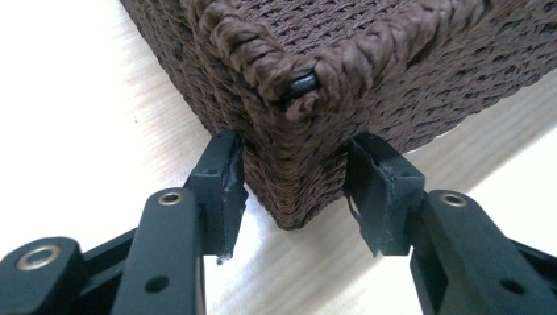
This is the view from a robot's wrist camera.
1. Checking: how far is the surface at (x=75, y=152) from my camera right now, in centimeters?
17.8 cm
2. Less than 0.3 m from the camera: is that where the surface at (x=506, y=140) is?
Yes
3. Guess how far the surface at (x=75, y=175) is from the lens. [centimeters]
17.1 cm
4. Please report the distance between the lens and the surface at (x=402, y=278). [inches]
5.7 in
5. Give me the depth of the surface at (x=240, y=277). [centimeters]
14.7 cm
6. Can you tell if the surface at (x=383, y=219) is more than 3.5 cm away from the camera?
Yes
